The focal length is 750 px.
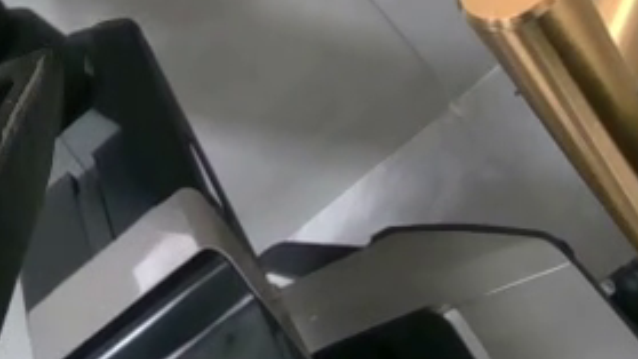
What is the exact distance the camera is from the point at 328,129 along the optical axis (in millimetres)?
883

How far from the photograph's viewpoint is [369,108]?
879mm

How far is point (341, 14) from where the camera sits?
765mm

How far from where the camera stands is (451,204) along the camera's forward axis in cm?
90.3

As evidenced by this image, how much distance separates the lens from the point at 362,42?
2.633 ft

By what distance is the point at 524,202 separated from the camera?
851 millimetres

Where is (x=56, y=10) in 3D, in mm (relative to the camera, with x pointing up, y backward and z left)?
(155, -665, 242)

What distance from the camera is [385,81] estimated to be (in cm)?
85.3

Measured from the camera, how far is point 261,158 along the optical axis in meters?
0.884

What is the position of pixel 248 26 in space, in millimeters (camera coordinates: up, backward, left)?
(155, -741, 72)

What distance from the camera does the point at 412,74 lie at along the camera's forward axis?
0.860 meters

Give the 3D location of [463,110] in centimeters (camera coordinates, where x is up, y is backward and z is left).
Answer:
(8.6, -93.0, -17.8)

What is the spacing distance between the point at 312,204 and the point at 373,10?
297 millimetres
